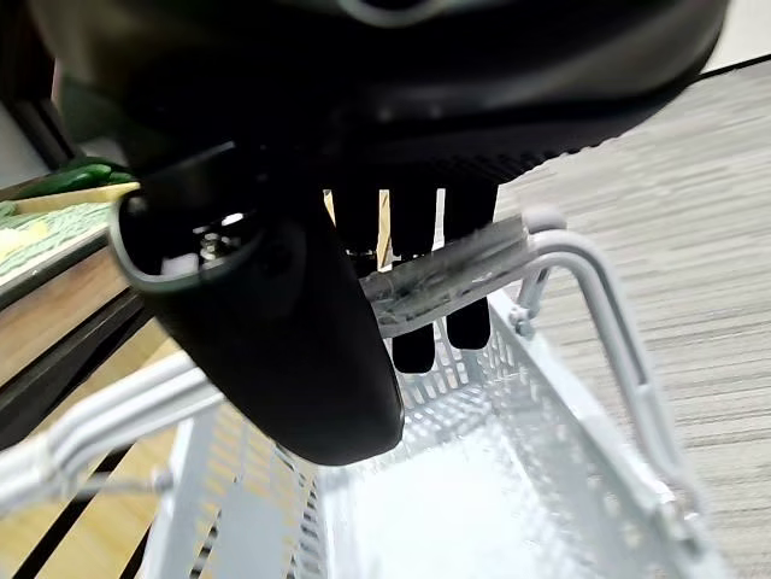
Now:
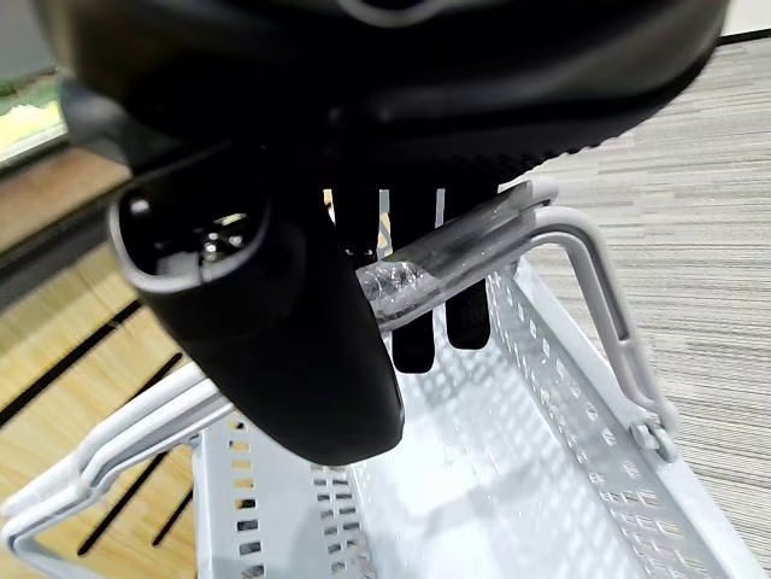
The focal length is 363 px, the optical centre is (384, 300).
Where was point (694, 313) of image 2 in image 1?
hidden
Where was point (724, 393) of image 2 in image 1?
[671, 381]
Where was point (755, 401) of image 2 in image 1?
[696, 380]
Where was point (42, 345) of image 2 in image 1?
hidden
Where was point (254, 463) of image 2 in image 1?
[388, 504]
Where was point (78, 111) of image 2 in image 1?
on the gripper
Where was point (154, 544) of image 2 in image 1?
out of view
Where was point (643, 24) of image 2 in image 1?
on the gripper
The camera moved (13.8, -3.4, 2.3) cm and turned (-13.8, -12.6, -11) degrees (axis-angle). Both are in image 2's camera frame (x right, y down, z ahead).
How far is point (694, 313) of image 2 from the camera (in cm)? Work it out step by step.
Same point in image 1: hidden, so can't triangulate
Depth by eye ≈ 75.5 cm
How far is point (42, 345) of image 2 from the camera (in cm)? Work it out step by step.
Same point in image 1: hidden, so can't triangulate
Depth by eye ≈ 38.0 cm
